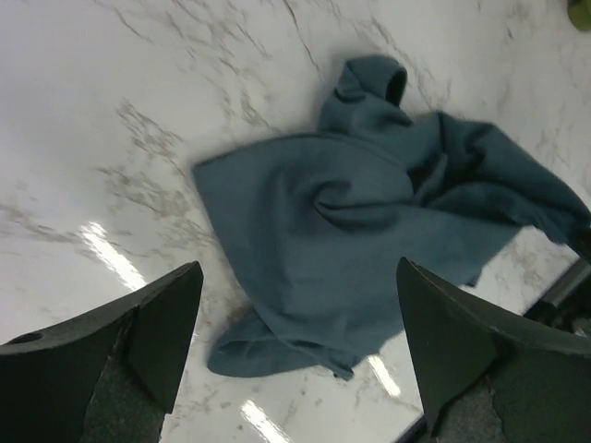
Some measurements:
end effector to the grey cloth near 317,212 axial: 0.119 metres.
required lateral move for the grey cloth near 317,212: Right.
